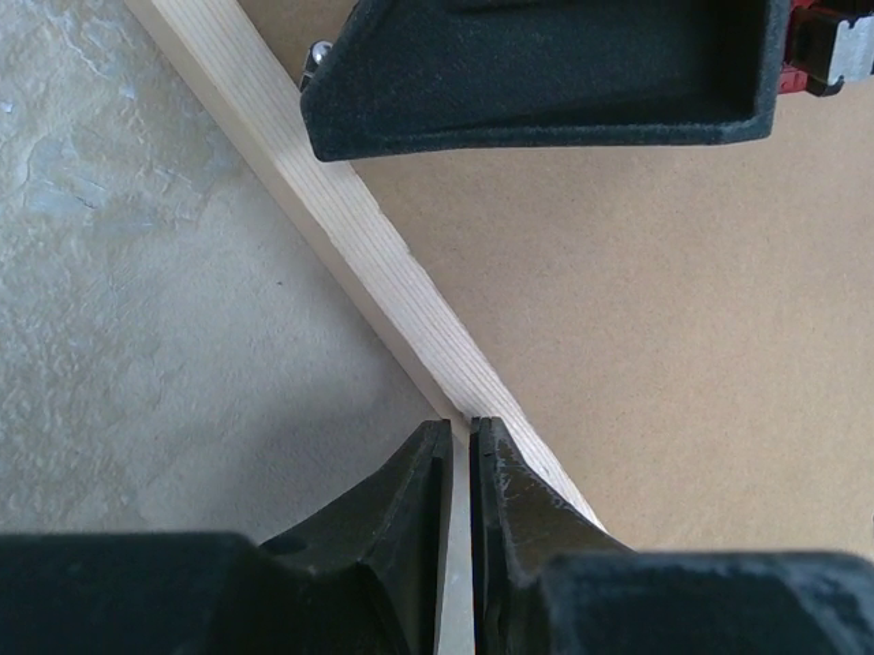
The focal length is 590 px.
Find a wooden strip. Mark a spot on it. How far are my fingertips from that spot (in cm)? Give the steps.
Where the fingertips would meet: at (462, 432), depth ≈ 14.8 cm
Wooden strip: at (205, 34), depth ≈ 12.5 cm
Forward = object depth − fingertip depth = 12.5 − 14.8 = -2.3 cm
Right of the fingertips ≈ -5.4 cm
Down from the fingertips ≈ -8.9 cm
Total distance = √(forward² + right² + down²) = √((-2.3)² + (-5.4)² + (-8.9)²) = 10.7 cm
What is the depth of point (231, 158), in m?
0.136
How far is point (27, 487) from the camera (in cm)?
12.1
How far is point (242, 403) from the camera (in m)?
0.140
